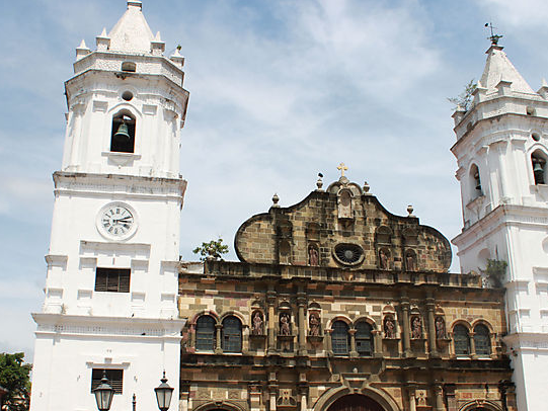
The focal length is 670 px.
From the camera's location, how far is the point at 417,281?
26329mm

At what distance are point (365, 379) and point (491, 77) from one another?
51.1 ft

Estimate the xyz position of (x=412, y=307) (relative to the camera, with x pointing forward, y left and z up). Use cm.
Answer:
(2595, -534, -392)

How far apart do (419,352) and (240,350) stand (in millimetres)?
6829

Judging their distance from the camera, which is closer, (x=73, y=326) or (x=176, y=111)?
(x=73, y=326)

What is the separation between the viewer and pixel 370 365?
24.8m

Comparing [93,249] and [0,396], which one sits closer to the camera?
[93,249]

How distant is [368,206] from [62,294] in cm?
1239

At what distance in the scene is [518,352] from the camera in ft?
84.1

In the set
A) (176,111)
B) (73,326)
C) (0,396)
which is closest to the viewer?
(73,326)

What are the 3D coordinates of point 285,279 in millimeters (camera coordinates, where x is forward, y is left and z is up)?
(24723, -407, -2739)

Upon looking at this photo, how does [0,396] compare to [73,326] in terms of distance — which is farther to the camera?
[0,396]

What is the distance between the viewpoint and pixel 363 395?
80.0ft

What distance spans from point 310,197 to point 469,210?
8109mm

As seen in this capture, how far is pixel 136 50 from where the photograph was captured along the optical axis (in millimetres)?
26777

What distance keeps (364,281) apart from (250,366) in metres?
5.53

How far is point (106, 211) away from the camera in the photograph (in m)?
24.2

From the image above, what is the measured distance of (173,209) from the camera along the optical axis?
80.3 ft

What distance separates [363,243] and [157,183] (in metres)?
8.47

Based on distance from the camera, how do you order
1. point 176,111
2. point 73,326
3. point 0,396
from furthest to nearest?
point 0,396
point 176,111
point 73,326

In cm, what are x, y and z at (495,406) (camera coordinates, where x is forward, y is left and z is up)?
(2530, -831, -754)

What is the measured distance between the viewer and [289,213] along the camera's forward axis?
26.5 metres

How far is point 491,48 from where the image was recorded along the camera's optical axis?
32.2m
